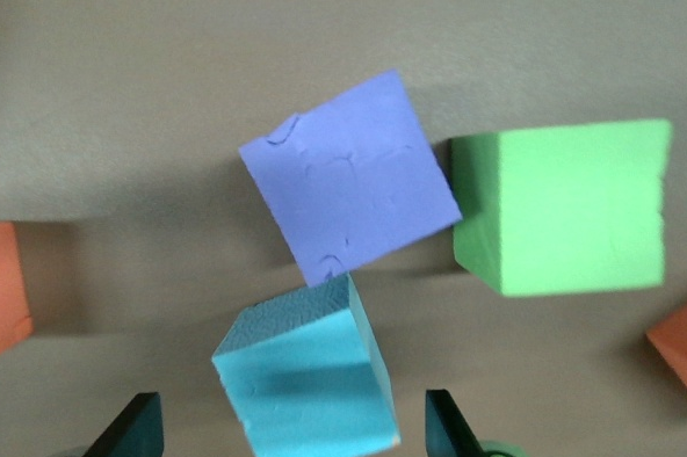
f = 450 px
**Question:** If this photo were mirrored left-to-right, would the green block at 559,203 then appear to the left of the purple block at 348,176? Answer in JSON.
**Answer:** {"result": "yes"}

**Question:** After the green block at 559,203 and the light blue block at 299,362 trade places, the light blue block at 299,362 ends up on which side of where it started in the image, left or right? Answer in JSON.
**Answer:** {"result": "right"}

